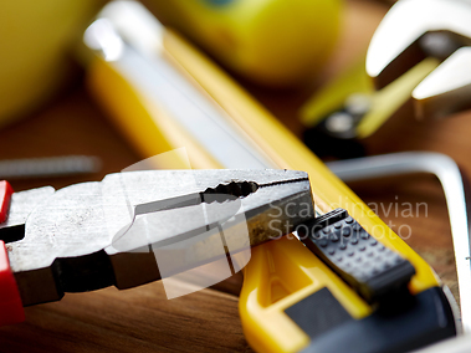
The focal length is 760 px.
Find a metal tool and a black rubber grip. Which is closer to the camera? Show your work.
Metal tool: at (455, 216), depth ≈ 16.5 cm
Black rubber grip: at (357, 255), depth ≈ 13.9 cm
Compare the depths: 13.9 < 16.5
Closer: black rubber grip
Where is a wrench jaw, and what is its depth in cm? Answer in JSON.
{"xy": [469, 81], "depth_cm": 16.7}
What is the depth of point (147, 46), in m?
0.207
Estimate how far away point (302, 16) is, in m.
0.199
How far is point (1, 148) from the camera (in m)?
0.206
